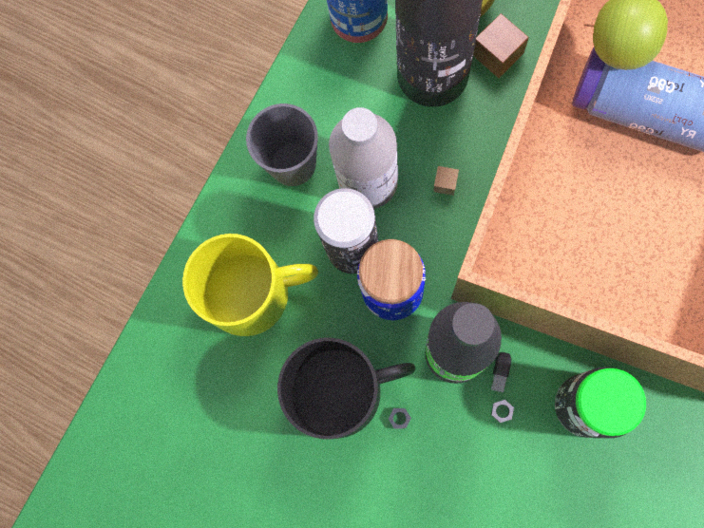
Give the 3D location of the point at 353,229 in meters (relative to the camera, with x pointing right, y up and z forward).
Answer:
(0.002, 0.030, 0.730)

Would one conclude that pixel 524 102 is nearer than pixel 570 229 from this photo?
Yes

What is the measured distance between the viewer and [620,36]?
0.758 m

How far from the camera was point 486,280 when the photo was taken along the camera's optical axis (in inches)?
28.69

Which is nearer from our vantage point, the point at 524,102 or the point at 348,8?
the point at 524,102

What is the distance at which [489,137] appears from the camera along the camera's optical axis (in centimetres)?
87.8

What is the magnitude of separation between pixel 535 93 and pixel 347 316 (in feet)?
0.923

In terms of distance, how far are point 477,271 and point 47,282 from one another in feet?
4.199

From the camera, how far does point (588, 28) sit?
0.891m

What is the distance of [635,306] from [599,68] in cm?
23.3

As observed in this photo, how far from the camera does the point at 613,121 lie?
2.758 feet

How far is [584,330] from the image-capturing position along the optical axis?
0.742m

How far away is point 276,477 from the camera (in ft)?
2.707

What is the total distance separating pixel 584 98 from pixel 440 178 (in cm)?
15.9

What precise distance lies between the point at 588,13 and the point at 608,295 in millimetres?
301

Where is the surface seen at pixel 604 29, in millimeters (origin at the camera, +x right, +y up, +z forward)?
(228, 211, 766)

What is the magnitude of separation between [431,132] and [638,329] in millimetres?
286

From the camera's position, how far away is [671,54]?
0.880 m

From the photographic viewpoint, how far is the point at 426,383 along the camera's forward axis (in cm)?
83.4

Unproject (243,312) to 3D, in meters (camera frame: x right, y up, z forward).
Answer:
(-0.109, -0.049, 0.855)
